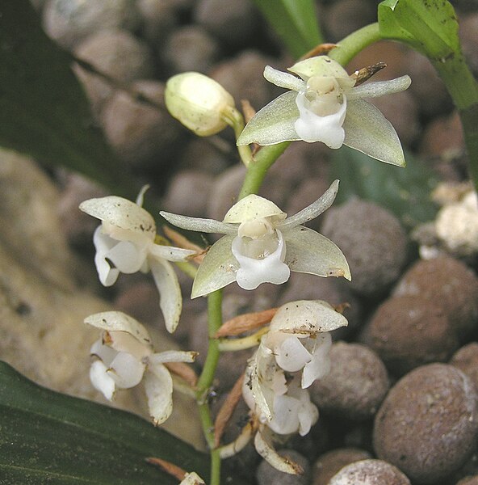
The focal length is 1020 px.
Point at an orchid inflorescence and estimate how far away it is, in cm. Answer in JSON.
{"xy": [241, 253], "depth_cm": 15.2}
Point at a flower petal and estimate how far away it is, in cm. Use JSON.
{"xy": [306, 318], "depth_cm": 15.1}
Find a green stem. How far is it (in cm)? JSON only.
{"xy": [209, 380], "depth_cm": 16.4}
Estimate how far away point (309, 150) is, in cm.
24.5
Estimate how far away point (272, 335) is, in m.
0.153
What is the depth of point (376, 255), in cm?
19.8
